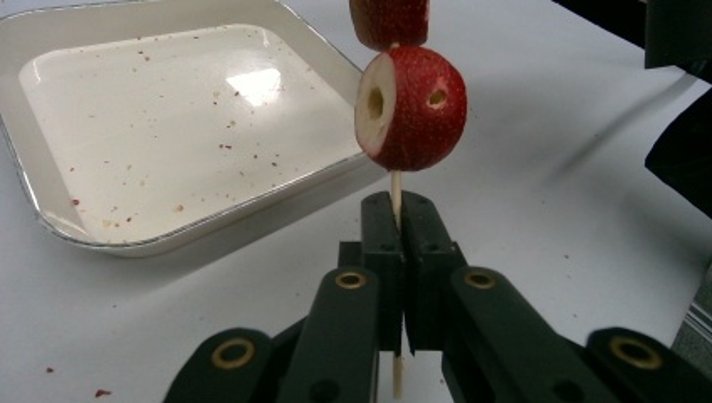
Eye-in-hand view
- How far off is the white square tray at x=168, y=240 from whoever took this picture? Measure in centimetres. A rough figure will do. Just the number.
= 12
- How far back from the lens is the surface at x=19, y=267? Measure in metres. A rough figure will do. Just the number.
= 0.12
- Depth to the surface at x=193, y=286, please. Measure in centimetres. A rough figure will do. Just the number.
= 13
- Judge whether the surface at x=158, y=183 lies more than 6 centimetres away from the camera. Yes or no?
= yes
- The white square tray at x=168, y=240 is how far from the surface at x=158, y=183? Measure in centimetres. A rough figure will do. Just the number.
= 4
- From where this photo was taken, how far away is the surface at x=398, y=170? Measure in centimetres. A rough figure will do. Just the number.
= 9
